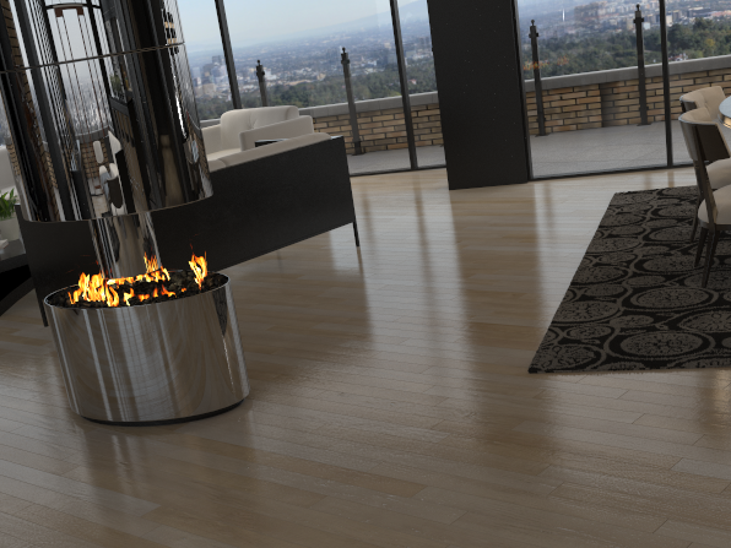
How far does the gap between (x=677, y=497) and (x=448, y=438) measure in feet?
3.10

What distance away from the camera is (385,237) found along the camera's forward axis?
300 inches

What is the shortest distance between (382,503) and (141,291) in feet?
5.13

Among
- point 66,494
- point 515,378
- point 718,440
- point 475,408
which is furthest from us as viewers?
point 515,378

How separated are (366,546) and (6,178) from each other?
717 centimetres

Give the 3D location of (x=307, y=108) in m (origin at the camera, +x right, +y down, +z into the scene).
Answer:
(-0.57, -1.59, 10.70)

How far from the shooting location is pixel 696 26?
327 inches

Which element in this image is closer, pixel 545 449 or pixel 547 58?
pixel 545 449

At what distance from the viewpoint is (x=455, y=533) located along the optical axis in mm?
3175

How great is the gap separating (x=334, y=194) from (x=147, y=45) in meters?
3.17

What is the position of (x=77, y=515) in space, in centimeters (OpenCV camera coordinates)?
(-101, 84, 369)

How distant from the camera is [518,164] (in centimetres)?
887

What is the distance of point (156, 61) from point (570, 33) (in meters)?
5.13

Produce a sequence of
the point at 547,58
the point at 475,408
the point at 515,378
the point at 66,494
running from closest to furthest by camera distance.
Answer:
the point at 66,494
the point at 475,408
the point at 515,378
the point at 547,58

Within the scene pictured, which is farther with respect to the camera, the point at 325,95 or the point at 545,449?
the point at 325,95

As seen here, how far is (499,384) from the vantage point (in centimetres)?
439

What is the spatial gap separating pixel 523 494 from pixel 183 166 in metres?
1.87

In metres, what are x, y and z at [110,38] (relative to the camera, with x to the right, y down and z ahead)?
(-0.94, -0.86, 4.10)

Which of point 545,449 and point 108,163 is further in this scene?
point 108,163

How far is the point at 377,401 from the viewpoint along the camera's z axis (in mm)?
4395

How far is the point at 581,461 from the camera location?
3.55 meters

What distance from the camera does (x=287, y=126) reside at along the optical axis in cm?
904

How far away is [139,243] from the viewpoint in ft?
14.8
